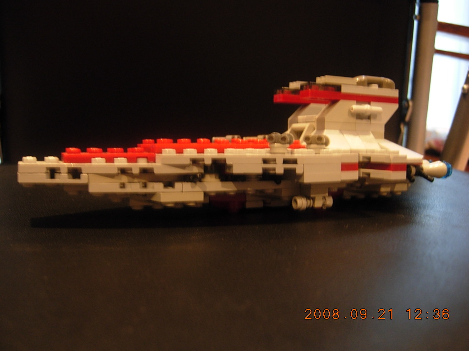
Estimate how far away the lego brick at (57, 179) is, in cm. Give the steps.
Opposite edges: (17, 178), (87, 178)
Actual size ≈ 2.5 cm
Apparent size = 87 - 17 = 70 px
Focal length ≈ 490 px
Depth = focal length × actual size / apparent size = 490 × 2.5 / 70 = 17.5 cm
